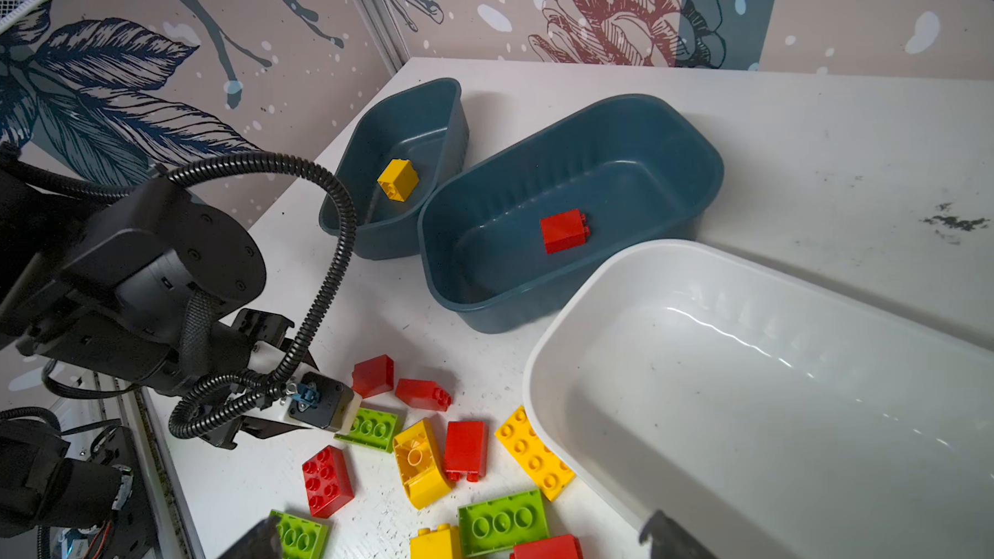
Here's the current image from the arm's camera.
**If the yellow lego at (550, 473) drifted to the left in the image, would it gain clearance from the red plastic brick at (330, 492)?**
No.

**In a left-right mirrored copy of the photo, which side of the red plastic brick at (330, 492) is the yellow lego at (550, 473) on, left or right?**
Left.

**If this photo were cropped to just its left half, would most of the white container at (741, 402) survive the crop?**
No.

